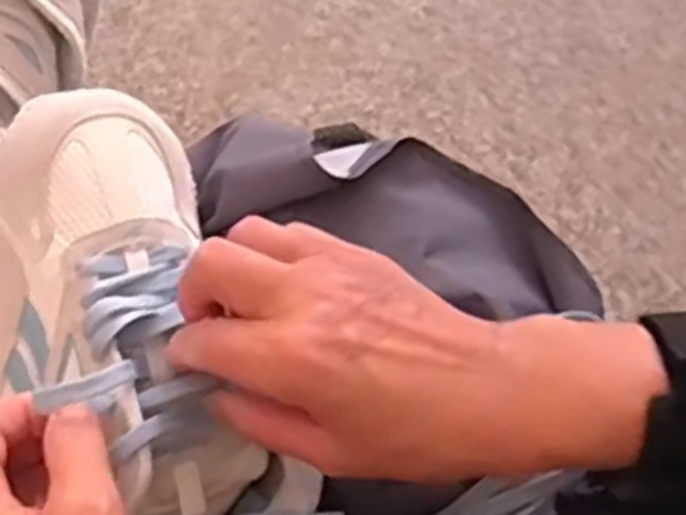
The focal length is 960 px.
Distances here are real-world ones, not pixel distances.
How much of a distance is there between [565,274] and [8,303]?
0.830 feet

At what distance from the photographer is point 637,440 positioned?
334 millimetres

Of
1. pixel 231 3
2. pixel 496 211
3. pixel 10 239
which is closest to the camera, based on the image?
pixel 10 239

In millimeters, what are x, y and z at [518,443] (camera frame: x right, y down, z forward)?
(59, 63, 335)

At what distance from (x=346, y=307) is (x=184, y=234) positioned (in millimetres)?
118

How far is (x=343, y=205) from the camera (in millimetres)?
435

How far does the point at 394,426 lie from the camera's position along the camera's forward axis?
33.5cm

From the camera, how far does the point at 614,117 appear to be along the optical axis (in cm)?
99.5

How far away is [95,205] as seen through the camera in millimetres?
405

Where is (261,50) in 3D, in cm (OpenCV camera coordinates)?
(-8.5, -21.3, 98.7)

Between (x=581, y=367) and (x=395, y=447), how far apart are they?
0.070 meters

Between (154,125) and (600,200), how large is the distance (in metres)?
0.622

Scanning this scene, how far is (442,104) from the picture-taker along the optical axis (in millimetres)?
964

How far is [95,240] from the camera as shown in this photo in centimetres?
40.2

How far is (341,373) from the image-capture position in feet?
1.088

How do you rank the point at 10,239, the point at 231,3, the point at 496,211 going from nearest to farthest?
the point at 10,239 → the point at 496,211 → the point at 231,3

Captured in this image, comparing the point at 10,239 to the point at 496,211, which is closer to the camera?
the point at 10,239

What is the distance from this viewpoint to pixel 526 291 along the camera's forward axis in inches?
17.87

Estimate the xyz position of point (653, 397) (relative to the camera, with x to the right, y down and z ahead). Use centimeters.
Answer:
(10.2, 4.7, 33.3)

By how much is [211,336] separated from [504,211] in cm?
18.1

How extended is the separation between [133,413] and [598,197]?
0.681 meters
